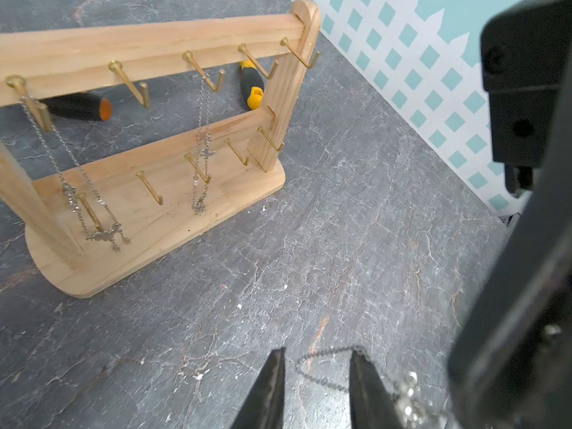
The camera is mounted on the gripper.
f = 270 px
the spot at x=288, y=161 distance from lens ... 394 mm
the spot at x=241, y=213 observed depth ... 335 mm
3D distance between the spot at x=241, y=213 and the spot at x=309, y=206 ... 93 mm
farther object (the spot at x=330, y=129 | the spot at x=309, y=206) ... The spot at x=330, y=129
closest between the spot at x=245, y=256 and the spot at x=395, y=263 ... The spot at x=245, y=256
